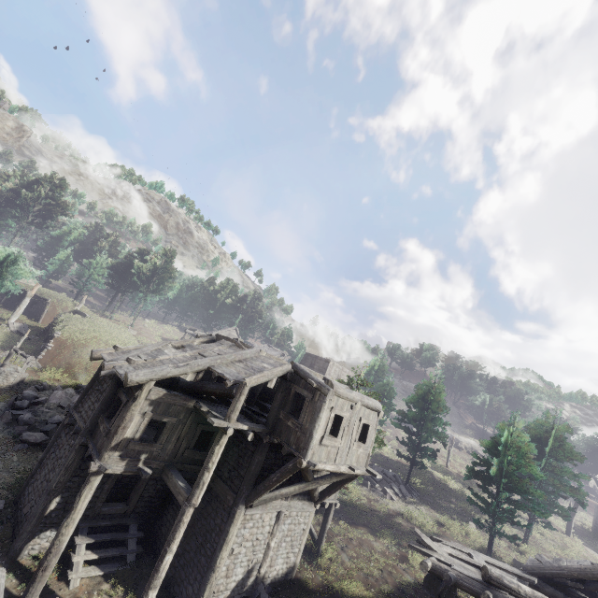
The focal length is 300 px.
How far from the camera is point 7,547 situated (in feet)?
36.8

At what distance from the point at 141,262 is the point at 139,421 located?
43.4 m

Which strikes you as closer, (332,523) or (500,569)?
(500,569)

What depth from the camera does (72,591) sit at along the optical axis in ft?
35.1

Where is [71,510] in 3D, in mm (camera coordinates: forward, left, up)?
(10320, 7853, -7305)

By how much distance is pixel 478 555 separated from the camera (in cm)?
1252

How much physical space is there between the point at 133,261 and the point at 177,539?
42403 millimetres

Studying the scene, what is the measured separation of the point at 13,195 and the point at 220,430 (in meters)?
65.1

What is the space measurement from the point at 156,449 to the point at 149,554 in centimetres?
561

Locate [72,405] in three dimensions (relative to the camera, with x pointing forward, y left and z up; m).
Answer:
(14.63, 11.09, -5.19)

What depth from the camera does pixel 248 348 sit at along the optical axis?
1500 cm

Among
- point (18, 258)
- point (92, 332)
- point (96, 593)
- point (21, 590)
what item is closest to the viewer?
point (21, 590)

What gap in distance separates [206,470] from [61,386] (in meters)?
17.8

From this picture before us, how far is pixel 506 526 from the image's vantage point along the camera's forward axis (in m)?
28.3

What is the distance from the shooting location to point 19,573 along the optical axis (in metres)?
10.6

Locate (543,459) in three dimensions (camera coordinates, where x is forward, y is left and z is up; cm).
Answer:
(2566, -2097, -1375)

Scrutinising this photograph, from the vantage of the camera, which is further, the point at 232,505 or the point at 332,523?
the point at 332,523

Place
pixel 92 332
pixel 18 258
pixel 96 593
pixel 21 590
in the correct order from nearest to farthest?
pixel 21 590 → pixel 96 593 → pixel 92 332 → pixel 18 258

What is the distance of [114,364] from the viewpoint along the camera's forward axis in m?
12.6

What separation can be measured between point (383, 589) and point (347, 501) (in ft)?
26.4

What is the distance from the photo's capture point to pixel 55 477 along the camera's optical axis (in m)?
11.7

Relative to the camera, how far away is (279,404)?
1295 centimetres

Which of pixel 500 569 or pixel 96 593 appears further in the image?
pixel 500 569
